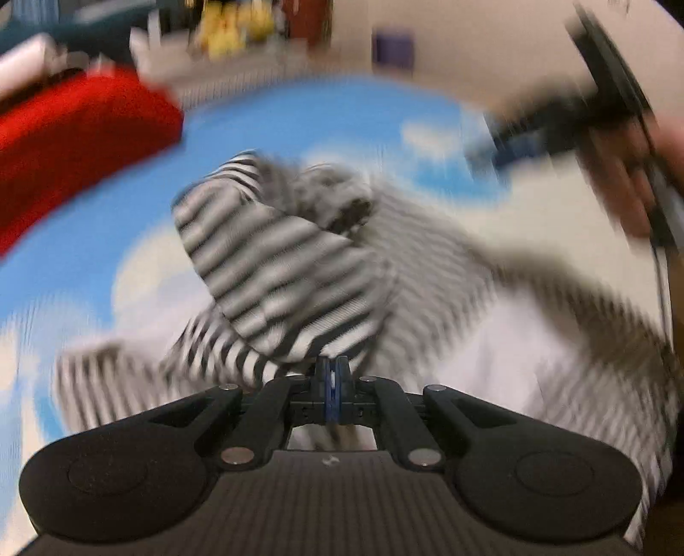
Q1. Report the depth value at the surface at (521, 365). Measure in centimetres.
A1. around 24.1 cm

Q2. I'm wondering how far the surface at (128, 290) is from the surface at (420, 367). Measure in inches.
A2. around 13.5 in

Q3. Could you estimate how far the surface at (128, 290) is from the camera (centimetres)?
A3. around 33.5 cm

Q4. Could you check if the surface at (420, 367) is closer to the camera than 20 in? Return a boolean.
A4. true

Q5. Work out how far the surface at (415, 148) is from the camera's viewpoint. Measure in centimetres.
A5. around 58.5 cm

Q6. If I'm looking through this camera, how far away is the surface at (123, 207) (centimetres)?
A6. around 46.9 cm

